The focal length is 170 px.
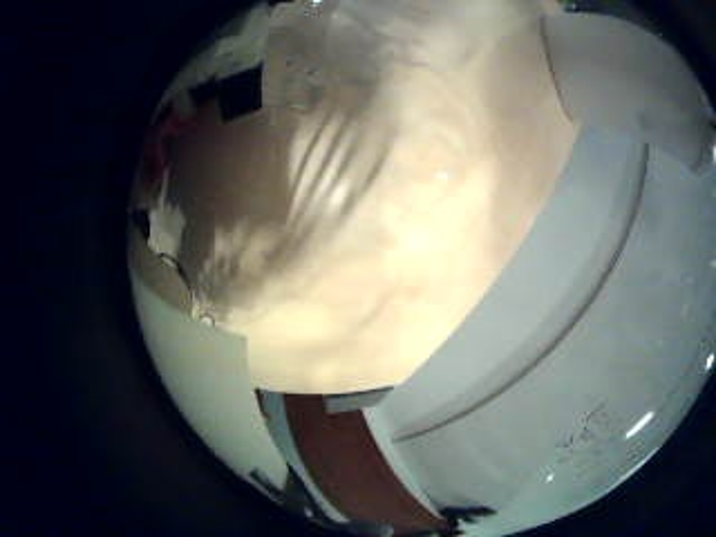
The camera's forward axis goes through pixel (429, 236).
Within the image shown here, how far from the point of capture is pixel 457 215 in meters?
0.14

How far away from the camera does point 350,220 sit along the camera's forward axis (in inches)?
3.73

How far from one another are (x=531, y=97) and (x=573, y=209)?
0.58m

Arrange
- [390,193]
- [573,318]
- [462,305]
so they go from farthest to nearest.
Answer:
[573,318], [462,305], [390,193]

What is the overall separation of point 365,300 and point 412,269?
0.05 m

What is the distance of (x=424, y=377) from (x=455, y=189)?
1017 mm

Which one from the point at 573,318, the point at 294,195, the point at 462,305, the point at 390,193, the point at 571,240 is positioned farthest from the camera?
the point at 571,240

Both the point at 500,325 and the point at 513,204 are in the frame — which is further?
the point at 500,325

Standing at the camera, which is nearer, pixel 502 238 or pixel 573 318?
pixel 502 238

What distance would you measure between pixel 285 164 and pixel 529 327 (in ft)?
2.37

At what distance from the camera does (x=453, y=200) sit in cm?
12.6

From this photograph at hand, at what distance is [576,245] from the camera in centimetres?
46.6

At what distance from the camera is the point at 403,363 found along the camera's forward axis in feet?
0.74

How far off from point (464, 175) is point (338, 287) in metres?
0.12

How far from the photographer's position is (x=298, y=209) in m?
0.08

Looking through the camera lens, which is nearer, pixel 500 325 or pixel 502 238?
pixel 502 238

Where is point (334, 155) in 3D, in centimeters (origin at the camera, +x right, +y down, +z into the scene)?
(-4.9, -4.2, 7.4)

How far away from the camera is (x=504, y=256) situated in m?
0.21

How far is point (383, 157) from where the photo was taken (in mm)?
88

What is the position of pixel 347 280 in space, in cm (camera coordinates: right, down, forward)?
(-5.9, 3.2, 11.3)

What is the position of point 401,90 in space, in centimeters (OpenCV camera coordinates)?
(-1.5, -8.0, 7.3)

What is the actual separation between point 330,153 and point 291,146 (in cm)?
2.0

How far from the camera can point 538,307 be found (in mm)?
508
